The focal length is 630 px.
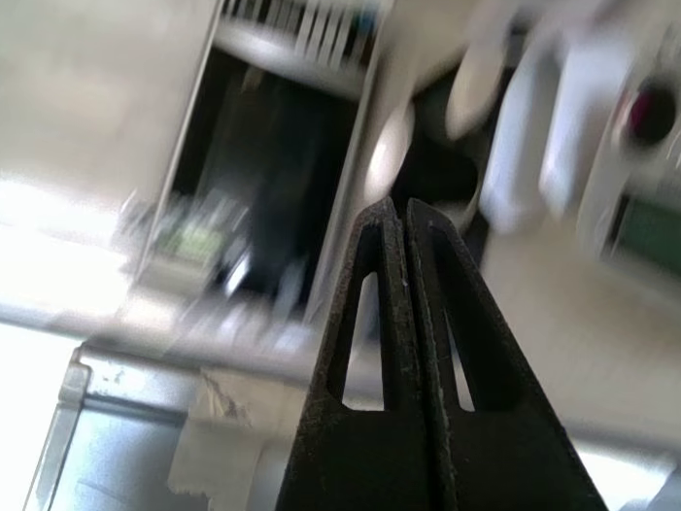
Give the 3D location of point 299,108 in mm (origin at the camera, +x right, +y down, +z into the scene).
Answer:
(-64, -230, 981)

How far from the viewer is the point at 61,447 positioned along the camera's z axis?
2.107ft

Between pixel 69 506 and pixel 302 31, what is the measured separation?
730 mm

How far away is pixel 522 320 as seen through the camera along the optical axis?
1.747 ft

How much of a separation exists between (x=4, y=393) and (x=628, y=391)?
568 mm

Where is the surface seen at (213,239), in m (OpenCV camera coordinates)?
(-0.182, -0.024, 0.907)

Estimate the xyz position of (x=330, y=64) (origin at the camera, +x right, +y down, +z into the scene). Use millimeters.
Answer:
(-16, -305, 1000)

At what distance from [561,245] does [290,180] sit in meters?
0.521

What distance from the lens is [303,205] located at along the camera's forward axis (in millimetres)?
955

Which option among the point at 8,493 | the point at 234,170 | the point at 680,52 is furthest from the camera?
the point at 234,170

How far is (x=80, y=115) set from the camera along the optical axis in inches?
41.88

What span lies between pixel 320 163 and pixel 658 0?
0.581m

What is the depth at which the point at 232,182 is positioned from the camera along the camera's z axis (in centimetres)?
93.3

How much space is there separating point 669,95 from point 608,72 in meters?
0.101

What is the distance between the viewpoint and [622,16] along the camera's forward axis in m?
0.492

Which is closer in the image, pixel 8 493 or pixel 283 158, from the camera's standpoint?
pixel 8 493

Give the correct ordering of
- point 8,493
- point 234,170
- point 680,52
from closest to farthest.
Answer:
1. point 680,52
2. point 8,493
3. point 234,170

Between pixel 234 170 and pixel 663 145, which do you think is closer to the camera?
pixel 663 145

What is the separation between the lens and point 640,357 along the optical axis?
1.386 ft

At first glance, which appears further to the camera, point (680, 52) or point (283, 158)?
point (283, 158)

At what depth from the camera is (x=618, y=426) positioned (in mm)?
427

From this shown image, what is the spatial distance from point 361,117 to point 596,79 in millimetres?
565

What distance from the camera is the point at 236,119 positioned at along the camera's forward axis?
0.944 meters
